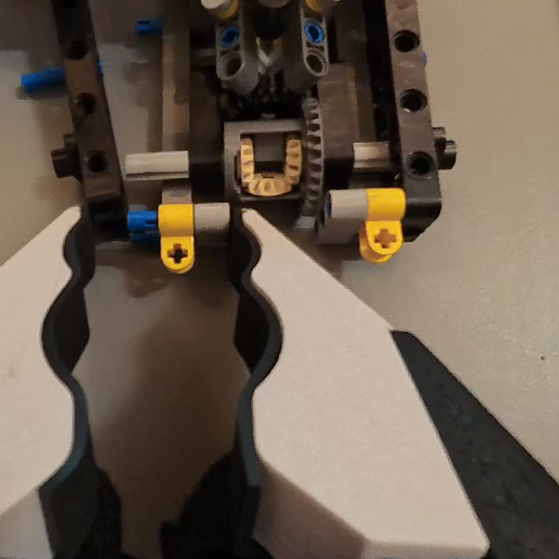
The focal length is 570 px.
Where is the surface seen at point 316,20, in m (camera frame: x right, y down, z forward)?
(0.006, -0.061, 0.137)

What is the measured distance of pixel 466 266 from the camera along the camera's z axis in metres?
0.160

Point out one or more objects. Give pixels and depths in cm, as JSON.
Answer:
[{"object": "chassis", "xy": [401, 50], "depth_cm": 15.0}]

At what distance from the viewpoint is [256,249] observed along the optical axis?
118 mm

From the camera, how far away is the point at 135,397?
0.140 metres

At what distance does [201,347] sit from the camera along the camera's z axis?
14.5 centimetres

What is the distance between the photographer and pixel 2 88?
15.6cm

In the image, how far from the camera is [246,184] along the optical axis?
0.140 meters

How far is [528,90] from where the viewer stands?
17.5 centimetres

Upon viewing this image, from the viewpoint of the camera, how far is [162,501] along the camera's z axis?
0.441 feet
